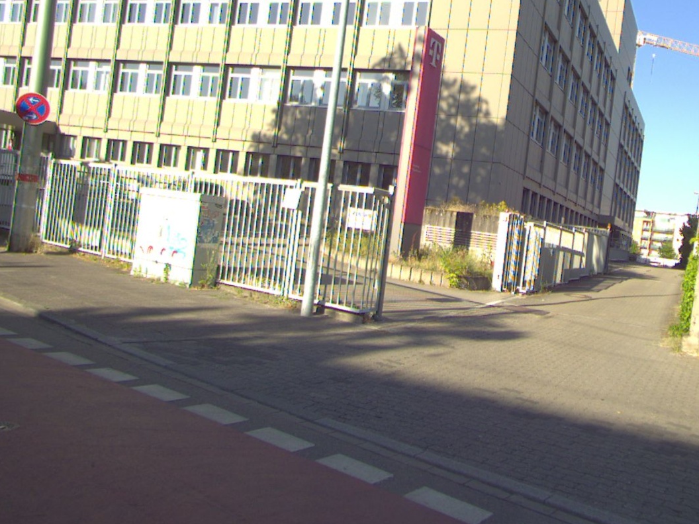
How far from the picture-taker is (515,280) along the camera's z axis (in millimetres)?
16775

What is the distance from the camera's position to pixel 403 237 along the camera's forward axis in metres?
17.3

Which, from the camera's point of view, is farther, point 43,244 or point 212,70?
point 212,70

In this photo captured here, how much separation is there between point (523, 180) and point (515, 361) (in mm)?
31998

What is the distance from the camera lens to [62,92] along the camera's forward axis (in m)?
50.3

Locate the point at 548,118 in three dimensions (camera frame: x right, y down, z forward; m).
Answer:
(13.19, -9.21, 41.70)

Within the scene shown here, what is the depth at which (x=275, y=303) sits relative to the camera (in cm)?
1069

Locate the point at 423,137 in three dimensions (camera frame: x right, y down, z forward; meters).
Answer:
(2.05, -3.24, 17.56)

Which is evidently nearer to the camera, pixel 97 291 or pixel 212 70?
pixel 97 291

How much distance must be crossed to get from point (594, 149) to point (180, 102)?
36.9 meters

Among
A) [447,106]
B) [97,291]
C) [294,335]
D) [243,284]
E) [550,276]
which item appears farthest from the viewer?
[447,106]

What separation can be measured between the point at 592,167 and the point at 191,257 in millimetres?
55894

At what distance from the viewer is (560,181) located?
47.9 meters

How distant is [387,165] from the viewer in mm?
37372

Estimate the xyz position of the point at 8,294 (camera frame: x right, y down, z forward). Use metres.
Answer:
(-4.53, 0.41, 9.76)

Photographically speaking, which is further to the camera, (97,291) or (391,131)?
(391,131)

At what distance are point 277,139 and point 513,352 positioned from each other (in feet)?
111

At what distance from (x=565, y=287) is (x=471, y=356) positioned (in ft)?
43.5

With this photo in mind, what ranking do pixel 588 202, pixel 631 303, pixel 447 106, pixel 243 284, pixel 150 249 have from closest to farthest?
pixel 243 284 → pixel 150 249 → pixel 631 303 → pixel 447 106 → pixel 588 202

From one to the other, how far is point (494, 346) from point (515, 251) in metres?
8.25

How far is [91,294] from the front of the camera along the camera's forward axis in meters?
10.2

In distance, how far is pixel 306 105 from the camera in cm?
4050

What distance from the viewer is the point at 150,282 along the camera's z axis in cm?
1176
